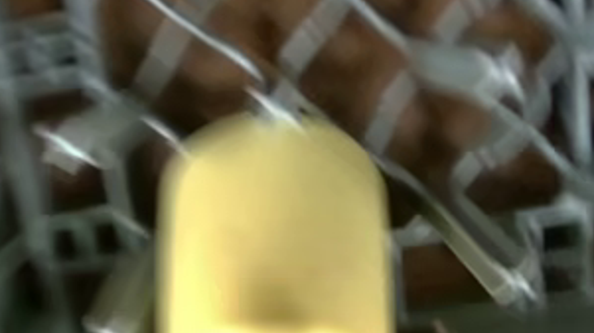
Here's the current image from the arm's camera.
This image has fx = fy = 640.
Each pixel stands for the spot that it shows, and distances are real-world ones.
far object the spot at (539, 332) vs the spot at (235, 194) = the spot at (539, 332)
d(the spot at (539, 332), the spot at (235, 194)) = 14cm
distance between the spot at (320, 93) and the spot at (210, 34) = 5cm
